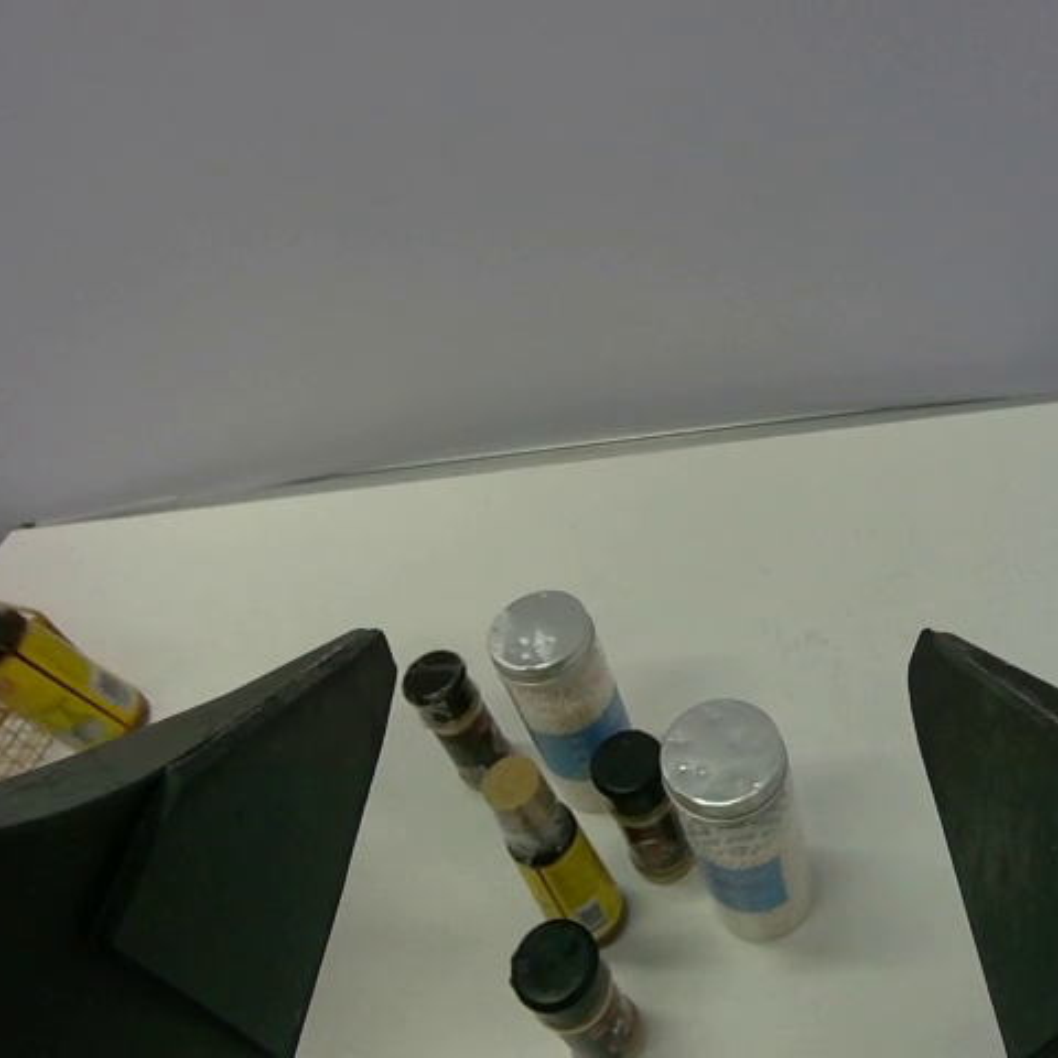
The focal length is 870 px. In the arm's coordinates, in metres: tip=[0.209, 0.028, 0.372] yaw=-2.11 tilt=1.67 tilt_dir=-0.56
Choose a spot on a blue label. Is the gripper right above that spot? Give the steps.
Blue label: pixel (752, 891)
Going straight down, the gripper lands: below the image
Gap right in the image ≈ -0.014 m
Gap up in the image ≈ 0.094 m
Image right, in the arm's axes = (cos(yaw), sin(yaw)) = (cos(-2.11), sin(-2.11)) = (-0.513, -0.858)
Image up, in the arm's axes = (-sin(yaw), cos(yaw)) = (0.858, -0.513)
Move = gap right × image right + gap up × image up = -0.014 × (-0.513, -0.858) + 0.094 × (0.858, -0.513) = (0.088, -0.036) m
Target = tip + move = (0.209, 0.028) + (0.088, -0.036) = (0.297, -0.008) m
Length of the move = √(0.088² + (-0.036)²) = 0.095 m
Lined up (within 0.02 m)? 0.095 ≥ 0.02, so no
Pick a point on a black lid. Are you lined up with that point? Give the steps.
Black lid: pixel (556, 957)
Going straight down, the gripper lands: below the image
Gap right in the image ≈ -0.100 m
Gap up in the image ≈ 0.053 m
Image right, in the arm's axes = (cos(yaw), sin(yaw)) = (cos(-2.11), sin(-2.11)) = (-0.513, -0.858)
Image up, in the arm's axes = (-sin(yaw), cos(yaw)) = (0.858, -0.513)
Move = gap right × image right + gap up × image up = -0.100 × (-0.513, -0.858) + 0.053 × (0.858, -0.513) = (0.097, 0.059) m
Target = tip + move = (0.209, 0.028) + (0.097, 0.059) = (0.306, 0.087) m
Length of the move = √(0.097² + 0.059²) = 0.114 m
Lined up (within 0.02 m)? 0.114 ≥ 0.02, so no
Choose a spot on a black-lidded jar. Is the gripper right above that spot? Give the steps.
Black-lidded jar: pixel (624, 772)
Going straight down, the gripper lands: below the image
Gap right in the image ≈ -0.071 m
Gap up in the image ≈ 0.144 m
Image right, in the arm's axes = (cos(yaw), sin(yaw)) = (cos(-2.11), sin(-2.11)) = (-0.513, -0.858)
Image up, in the arm's axes = (-sin(yaw), cos(yaw)) = (0.858, -0.513)
Move = gap right × image right + gap up × image up = -0.071 × (-0.513, -0.858) + 0.144 × (0.858, -0.513) = (0.160, -0.013) m
Target = tip + move = (0.209, 0.028) + (0.160, -0.013) = (0.369, 0.015) m
Length of the move = √(0.160² + (-0.013)²) = 0.161 m
Lined up (within 0.02 m)? 0.161 ≥ 0.02, so no
